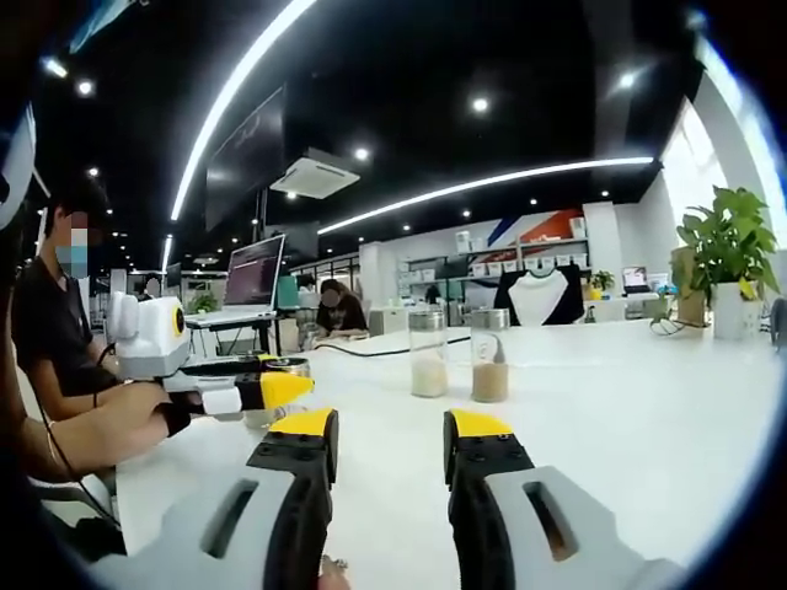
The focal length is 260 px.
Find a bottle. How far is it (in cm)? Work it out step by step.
Position in the image: (427, 325)
Edge pixels: (409, 354), (445, 353)
Size in the image = √((445 - 409)² + (354 - 353)²) = 36 px
True size ≈ 5.0 cm
Depth = focal length × true size / size in the image = 260 × 5.0 / 36 = 36.1 cm
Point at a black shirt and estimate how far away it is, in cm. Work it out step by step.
Position in the image: (346, 316)
Edge pixels: (340, 299), (342, 329)
Size in the image = √((342 - 340)² + (329 - 299)²) = 30 px
True size ≈ 27.3 cm
Depth = focal length × true size / size in the image = 260 × 27.3 / 30 = 236.6 cm
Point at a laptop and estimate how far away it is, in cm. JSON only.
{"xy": [252, 277], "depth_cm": 79.5}
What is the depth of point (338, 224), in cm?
519.0
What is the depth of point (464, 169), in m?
3.687
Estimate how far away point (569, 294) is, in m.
0.905
